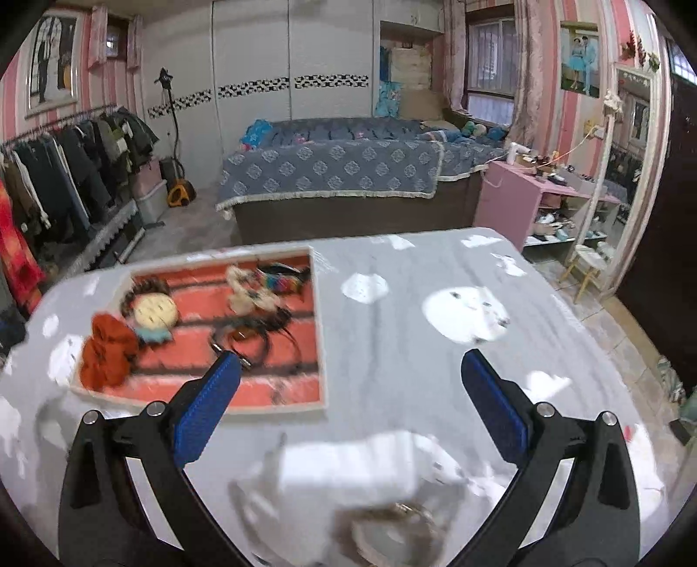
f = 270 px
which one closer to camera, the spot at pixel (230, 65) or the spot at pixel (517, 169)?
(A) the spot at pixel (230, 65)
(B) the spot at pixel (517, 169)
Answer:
B
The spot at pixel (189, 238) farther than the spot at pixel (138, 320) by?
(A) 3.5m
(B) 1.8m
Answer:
B
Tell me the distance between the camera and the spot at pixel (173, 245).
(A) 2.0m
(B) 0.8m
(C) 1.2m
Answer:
A
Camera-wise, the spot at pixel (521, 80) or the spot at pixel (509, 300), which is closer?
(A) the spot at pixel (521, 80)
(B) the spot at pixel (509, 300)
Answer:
B
